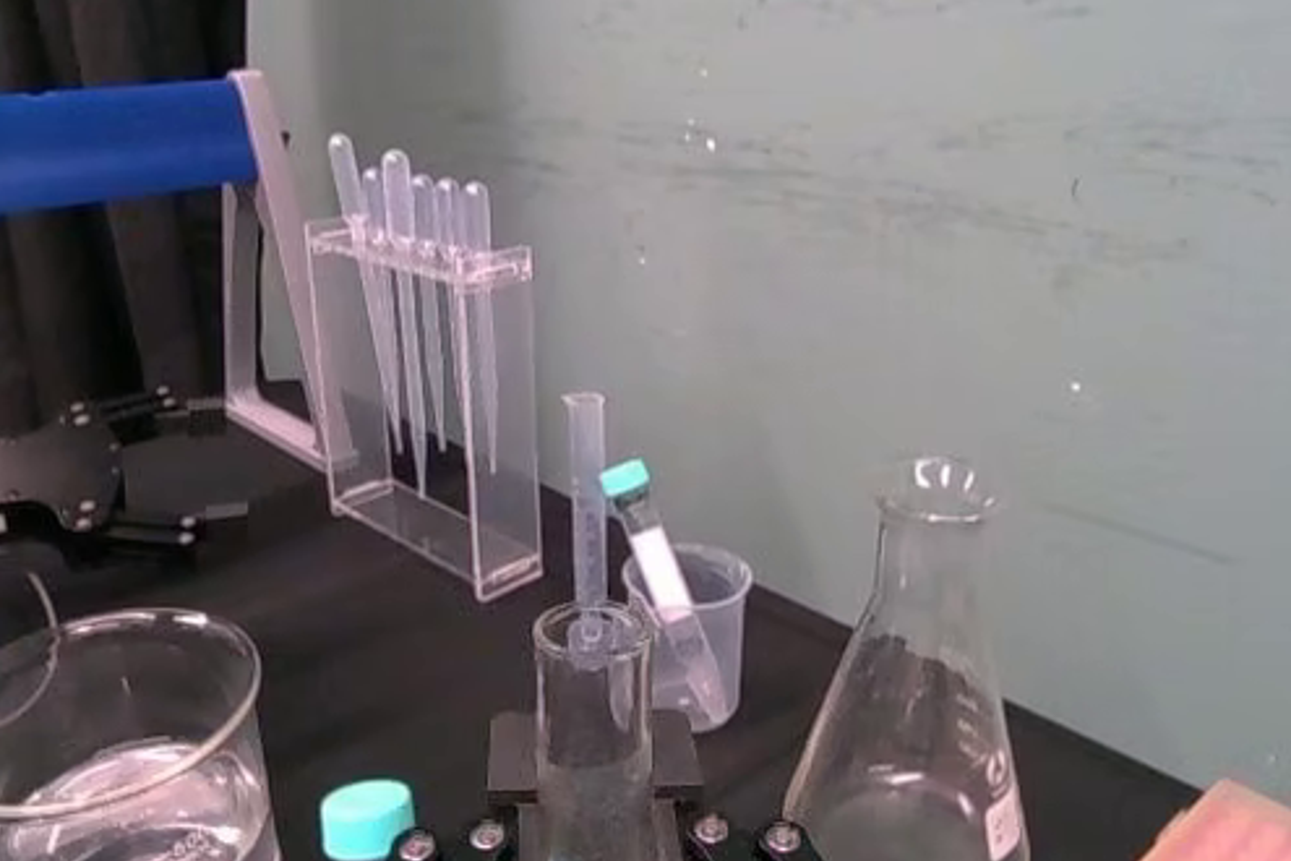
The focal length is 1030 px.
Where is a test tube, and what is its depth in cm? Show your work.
Pixel: (590, 692)
Endpoints: (538, 779), (650, 777)
Apparent span = √((650 - 538)² + (779 - 777)²) = 112 px
True span ≈ 1.6 cm
Distance from the camera = focal length · true span / apparent span = 1030 · 1.6 / 112 = 14.7 cm
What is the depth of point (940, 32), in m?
0.69
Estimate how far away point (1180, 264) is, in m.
0.61
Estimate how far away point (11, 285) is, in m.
1.12
